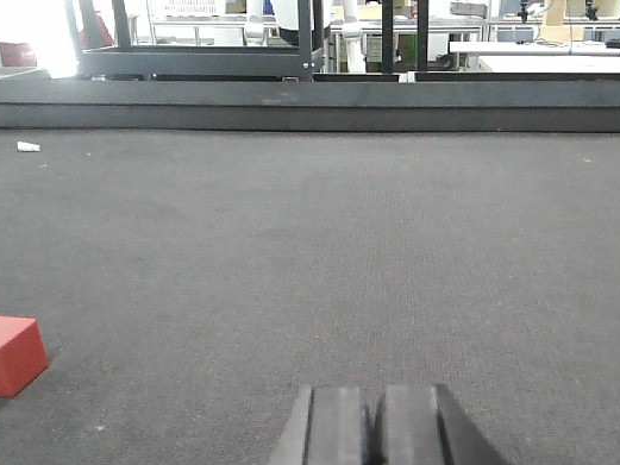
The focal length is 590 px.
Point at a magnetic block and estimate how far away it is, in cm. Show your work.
Location: (10, 352)
Edges: (17, 316), (17, 394)
Span in the image = 394 - 316 = 78 px
Actual span ≈ 4.7 cm
Depth = focal length · actual span / span in the image = 590 · 4.7 / 78 = 35.6 cm
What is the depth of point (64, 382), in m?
0.363
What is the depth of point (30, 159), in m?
0.836
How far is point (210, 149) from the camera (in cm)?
89.0
